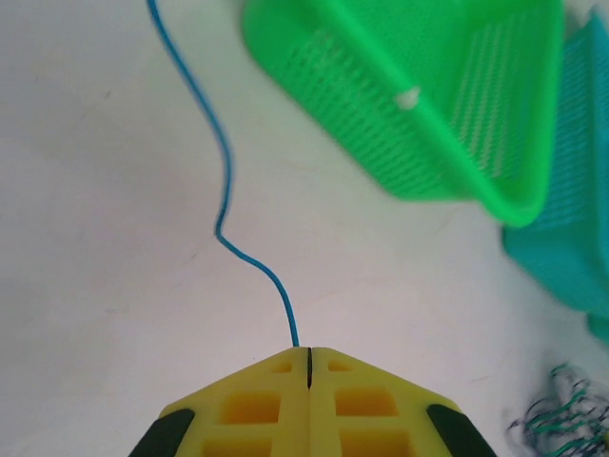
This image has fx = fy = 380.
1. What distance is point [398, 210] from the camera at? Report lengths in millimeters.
approximately 317 mm
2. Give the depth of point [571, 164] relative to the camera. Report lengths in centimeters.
approximately 38.0 cm
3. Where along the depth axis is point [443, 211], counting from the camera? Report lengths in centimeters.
approximately 36.1 cm
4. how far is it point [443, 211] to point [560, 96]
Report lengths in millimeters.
approximately 223 mm
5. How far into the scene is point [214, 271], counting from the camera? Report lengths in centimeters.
approximately 20.8 cm
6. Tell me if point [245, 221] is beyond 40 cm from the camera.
no
